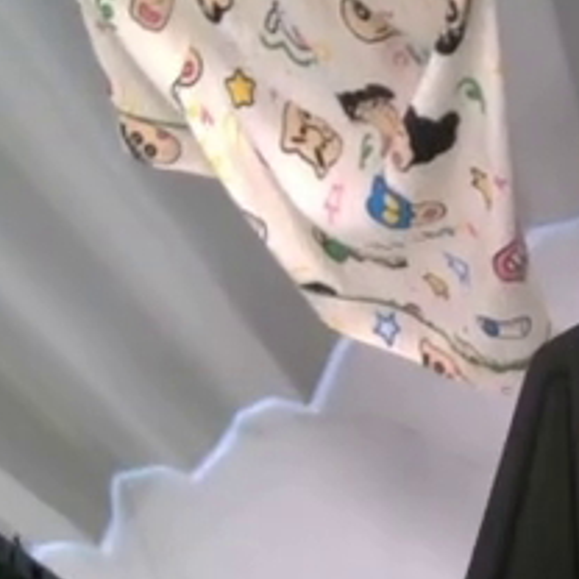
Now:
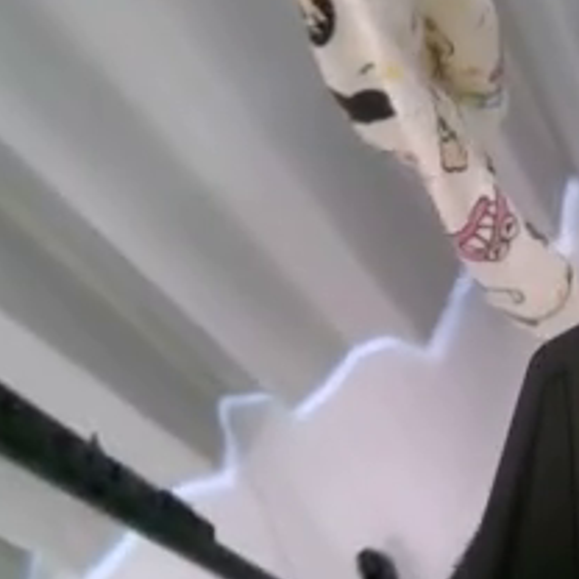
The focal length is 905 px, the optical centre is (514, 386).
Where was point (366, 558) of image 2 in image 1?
out of view
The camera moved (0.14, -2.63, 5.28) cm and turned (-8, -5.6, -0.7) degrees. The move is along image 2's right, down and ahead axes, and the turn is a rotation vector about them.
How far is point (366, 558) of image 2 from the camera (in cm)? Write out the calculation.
In image 1: out of view, so can't triangulate
Depth by eye ≈ 116.5 cm
